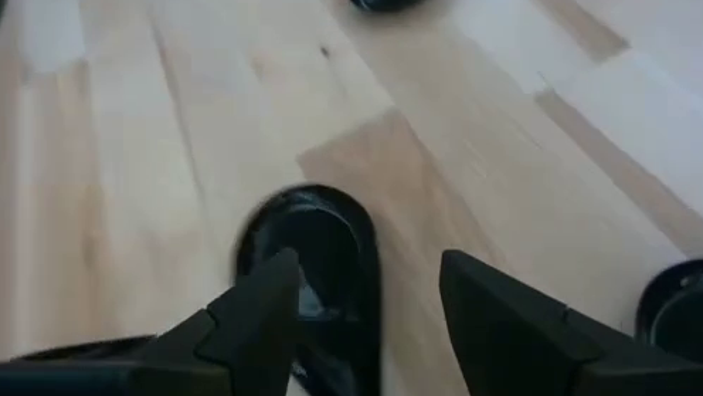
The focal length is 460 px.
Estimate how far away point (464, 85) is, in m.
0.19
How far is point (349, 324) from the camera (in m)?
0.14
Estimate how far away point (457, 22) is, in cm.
20.5
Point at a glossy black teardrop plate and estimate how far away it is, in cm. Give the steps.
Pixel: (313, 220)
Edges: (308, 185), (308, 392)
Size in pixels = 392 − 185 = 207 px
Physical size ≈ 7.3 cm
Distance from the camera = focal length × physical size / size in pixels = 460 × 7.3 / 207 = 16.2 cm
